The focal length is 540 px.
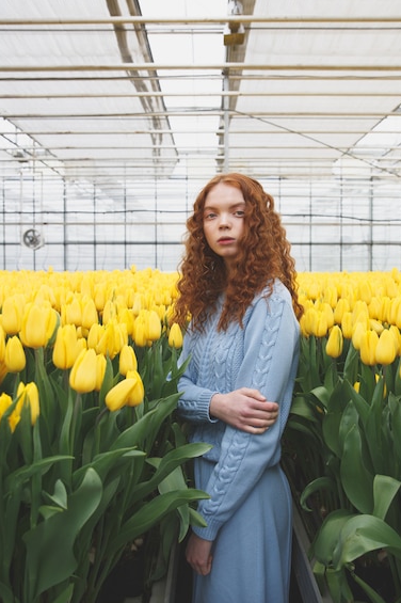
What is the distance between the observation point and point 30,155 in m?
12.7

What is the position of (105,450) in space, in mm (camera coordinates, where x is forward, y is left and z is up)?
(1026, 180, -281)

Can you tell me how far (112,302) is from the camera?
202 cm

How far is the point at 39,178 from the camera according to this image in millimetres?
16289

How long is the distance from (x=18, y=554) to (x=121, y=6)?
6075 mm

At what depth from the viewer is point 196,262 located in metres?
1.73

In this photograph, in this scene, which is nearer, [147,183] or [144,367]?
[144,367]

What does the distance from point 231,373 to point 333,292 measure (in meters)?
0.95

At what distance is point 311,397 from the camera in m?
1.64

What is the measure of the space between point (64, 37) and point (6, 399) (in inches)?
266

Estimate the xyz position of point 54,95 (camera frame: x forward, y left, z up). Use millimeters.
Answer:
(7111, 1909, 2699)

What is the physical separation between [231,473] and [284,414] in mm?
223

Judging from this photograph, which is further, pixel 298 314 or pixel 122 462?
pixel 298 314

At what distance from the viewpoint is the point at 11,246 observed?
658 inches

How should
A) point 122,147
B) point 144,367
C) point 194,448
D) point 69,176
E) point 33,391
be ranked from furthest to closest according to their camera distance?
1. point 69,176
2. point 122,147
3. point 144,367
4. point 194,448
5. point 33,391

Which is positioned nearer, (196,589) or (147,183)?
(196,589)

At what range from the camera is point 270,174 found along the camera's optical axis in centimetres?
1388

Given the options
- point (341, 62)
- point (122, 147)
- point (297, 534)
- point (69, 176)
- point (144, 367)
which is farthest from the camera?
point (69, 176)

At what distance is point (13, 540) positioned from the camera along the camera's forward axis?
870 mm

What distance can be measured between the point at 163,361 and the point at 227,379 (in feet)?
1.10

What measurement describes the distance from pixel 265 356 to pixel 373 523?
53cm

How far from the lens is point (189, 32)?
22.2ft

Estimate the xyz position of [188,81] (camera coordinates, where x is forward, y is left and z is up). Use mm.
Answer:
(8876, 201, 3601)
